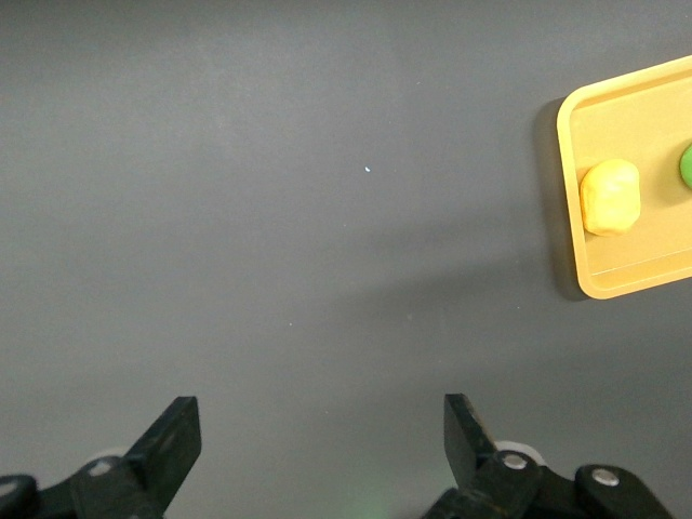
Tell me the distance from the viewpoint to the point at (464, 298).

Its depth is about 21.9 inches.

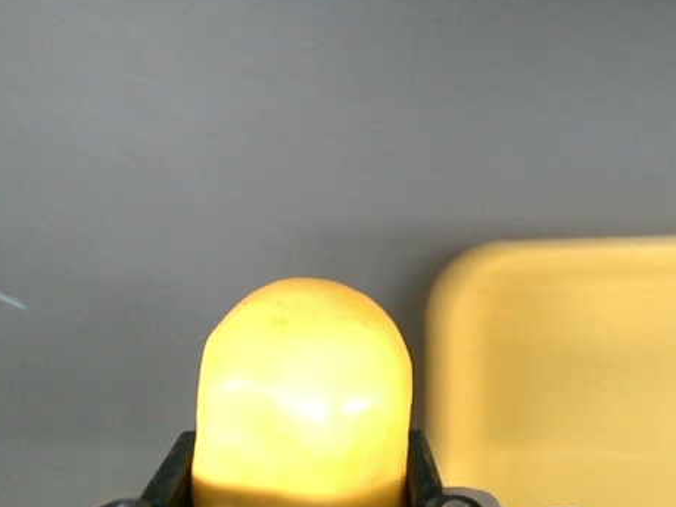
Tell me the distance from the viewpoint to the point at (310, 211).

Its depth is about 11.2 inches.

